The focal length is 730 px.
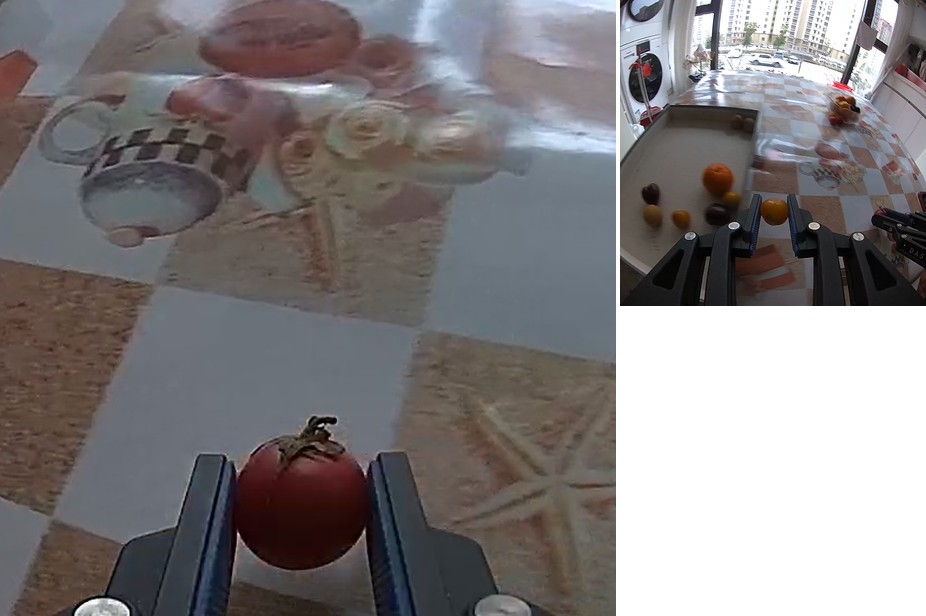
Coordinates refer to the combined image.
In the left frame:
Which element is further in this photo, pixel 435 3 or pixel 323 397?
pixel 435 3

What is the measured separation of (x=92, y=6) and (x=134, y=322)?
151 mm

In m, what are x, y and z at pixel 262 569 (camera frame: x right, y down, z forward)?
(-0.009, 0.051, 0.136)

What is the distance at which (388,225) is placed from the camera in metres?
0.175

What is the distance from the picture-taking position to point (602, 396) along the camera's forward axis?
5.65 inches

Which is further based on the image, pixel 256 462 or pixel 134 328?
pixel 134 328

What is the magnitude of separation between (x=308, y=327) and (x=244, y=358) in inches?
0.63

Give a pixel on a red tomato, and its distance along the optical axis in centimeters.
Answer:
(300,508), 10.9 centimeters

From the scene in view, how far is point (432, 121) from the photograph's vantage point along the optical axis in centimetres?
19.1

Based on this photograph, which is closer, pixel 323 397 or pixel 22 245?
pixel 323 397

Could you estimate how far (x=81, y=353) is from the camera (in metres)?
0.170

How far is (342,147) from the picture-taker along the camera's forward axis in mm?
191

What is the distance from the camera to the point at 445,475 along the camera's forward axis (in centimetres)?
14.1

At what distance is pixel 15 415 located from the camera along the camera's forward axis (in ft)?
0.536

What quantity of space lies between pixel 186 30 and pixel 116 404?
0.137 meters

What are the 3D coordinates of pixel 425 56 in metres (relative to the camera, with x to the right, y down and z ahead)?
(0.036, -0.075, 0.207)

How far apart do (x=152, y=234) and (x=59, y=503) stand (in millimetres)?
74

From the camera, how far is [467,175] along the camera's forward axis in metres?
0.179
